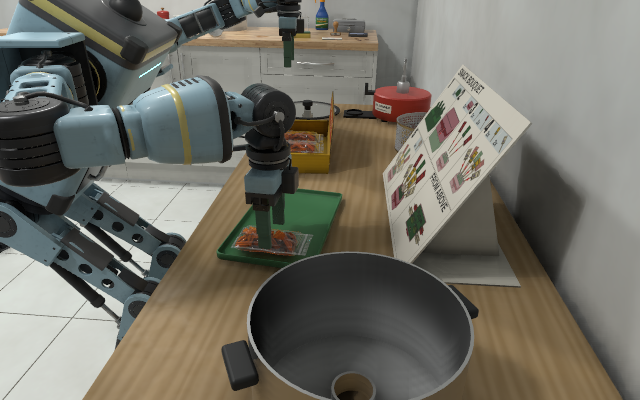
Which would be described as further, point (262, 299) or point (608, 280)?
point (608, 280)

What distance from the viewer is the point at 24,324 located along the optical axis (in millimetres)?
1755

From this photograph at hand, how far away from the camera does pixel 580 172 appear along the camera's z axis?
684mm

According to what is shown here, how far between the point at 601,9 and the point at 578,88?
0.374 ft

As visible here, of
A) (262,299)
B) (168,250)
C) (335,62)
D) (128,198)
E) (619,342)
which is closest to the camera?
(262,299)

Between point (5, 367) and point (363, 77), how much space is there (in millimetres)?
2044

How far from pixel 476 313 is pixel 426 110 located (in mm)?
1080

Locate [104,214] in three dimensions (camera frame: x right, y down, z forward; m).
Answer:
(-0.637, 0.043, 1.339)

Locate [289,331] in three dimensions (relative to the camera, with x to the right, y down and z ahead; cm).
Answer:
(-3.8, 16.3, 56.1)

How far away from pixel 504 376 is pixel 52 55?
0.902 metres

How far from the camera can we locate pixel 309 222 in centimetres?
87.6

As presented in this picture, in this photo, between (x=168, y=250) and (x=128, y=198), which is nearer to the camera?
(x=168, y=250)

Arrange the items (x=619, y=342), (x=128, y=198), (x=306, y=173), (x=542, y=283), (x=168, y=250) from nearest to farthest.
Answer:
(x=619, y=342)
(x=542, y=283)
(x=306, y=173)
(x=168, y=250)
(x=128, y=198)

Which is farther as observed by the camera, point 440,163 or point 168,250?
point 168,250

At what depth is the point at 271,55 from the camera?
8.138 feet

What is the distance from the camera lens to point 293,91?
100.73 inches

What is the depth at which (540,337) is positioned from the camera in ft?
2.009

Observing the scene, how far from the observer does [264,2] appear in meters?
1.269

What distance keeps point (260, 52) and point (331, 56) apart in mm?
388

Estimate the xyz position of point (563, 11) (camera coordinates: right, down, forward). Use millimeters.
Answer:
(415, -321, 771)

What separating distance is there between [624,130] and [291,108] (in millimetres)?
441

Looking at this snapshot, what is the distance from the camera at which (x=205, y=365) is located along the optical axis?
56.0cm

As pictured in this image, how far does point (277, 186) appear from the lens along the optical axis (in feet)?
2.281
